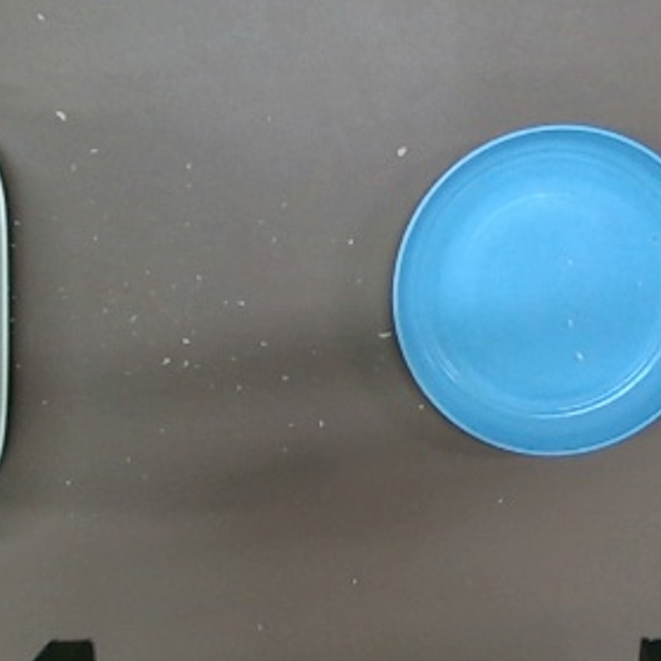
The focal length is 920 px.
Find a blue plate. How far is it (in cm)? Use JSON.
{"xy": [560, 264], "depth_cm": 56.0}
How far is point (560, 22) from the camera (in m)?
0.541
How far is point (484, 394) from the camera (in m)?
0.566
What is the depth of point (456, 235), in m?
0.549
